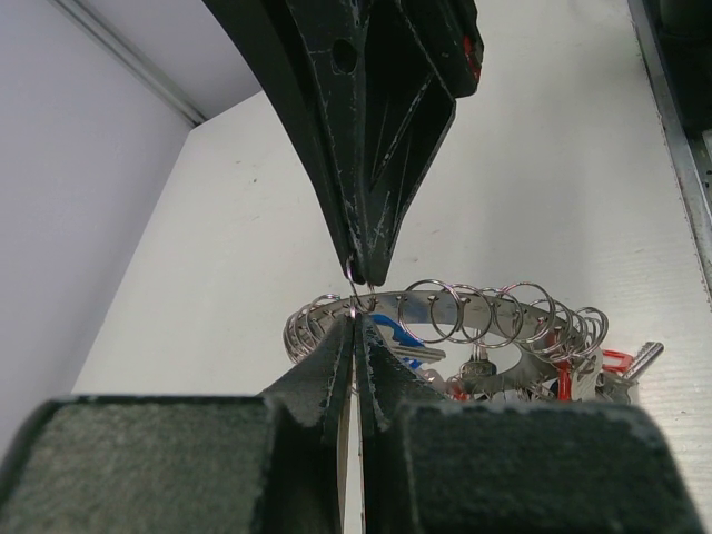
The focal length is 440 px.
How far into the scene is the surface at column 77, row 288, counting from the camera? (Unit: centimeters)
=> 63.3 cm
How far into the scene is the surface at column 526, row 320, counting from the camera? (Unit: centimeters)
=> 16.1 cm
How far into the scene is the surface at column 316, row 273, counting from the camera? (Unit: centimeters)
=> 42.6 cm
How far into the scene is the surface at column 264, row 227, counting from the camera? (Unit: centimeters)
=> 51.8 cm
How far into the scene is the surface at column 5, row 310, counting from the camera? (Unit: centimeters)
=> 55.6 cm
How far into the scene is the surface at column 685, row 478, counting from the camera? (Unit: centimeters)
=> 20.7 cm
